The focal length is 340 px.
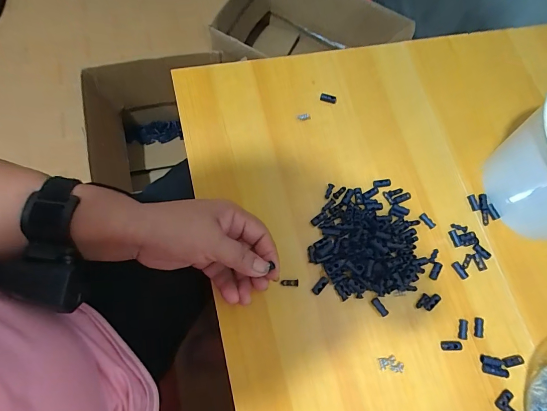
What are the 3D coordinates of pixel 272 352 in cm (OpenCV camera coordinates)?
(-0.1, 13.8, 32.2)

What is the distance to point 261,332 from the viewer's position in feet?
1.067

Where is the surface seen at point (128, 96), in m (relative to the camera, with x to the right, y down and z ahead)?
(-0.328, -0.247, 0.778)

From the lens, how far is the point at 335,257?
340 mm

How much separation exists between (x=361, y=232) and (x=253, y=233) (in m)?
0.116

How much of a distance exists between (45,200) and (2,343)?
0.103m

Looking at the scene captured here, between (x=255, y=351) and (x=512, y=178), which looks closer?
(x=255, y=351)

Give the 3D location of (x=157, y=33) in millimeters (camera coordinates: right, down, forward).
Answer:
(-373, -551, 1103)

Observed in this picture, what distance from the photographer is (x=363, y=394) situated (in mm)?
313

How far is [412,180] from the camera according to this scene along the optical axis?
0.383m

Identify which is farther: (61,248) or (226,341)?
(226,341)

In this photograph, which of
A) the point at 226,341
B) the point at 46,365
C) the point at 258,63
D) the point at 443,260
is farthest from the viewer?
the point at 258,63

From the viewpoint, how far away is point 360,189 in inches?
14.57

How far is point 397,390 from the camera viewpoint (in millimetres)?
315

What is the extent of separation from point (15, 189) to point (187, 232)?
0.459 feet

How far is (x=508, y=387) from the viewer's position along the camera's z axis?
32.4 cm

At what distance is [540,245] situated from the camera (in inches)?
14.74

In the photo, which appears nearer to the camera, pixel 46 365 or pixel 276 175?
pixel 46 365

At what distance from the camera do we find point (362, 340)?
0.327 m

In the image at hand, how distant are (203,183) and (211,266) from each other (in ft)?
0.362

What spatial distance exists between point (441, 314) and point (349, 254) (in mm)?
109

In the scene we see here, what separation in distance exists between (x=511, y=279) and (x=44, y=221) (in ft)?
1.446

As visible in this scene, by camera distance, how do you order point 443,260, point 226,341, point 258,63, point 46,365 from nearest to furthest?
point 46,365
point 226,341
point 443,260
point 258,63
